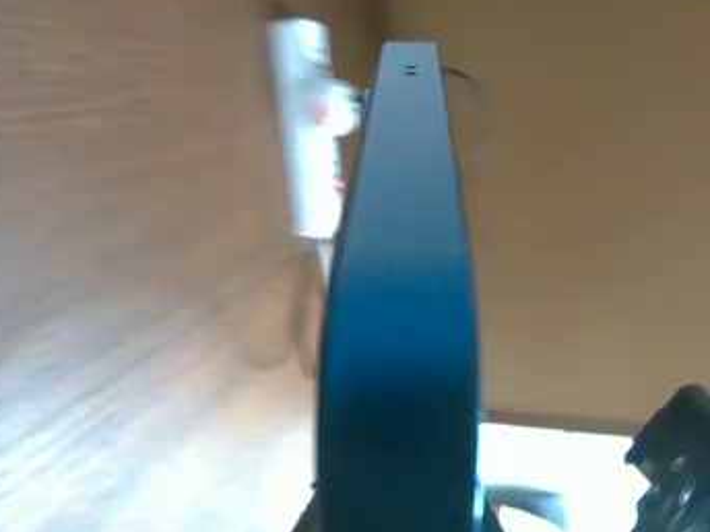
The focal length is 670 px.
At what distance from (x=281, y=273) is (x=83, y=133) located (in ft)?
0.88

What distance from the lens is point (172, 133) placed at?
0.47 m

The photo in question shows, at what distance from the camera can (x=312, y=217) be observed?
26.21 inches

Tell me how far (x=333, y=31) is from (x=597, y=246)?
50.6cm

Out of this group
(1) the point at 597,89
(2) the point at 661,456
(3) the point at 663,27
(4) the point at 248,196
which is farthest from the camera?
(1) the point at 597,89

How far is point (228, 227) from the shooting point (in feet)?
1.79

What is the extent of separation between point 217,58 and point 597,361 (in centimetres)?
77.7

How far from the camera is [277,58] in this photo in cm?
62.6

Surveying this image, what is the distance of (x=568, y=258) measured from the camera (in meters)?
1.01

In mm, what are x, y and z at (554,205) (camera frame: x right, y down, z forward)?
(301, -92, 989)

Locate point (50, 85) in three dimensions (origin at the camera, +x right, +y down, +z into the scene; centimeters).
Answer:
(-16.2, -9.7, 37.1)

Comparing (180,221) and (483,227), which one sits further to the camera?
(483,227)

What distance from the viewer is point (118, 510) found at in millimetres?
422

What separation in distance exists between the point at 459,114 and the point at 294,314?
19.39 inches

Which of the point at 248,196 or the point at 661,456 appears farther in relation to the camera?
the point at 248,196

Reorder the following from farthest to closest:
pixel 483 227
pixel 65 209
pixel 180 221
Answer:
pixel 483 227, pixel 180 221, pixel 65 209

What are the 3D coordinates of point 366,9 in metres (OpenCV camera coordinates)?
(0.016, -0.336, 0.870)

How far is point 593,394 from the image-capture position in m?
1.06

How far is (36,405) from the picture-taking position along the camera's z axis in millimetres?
362

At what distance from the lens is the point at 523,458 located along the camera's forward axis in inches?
45.23

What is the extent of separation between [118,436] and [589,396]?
83.8cm

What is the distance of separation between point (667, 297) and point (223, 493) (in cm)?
72.3

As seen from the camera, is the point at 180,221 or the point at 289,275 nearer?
the point at 180,221
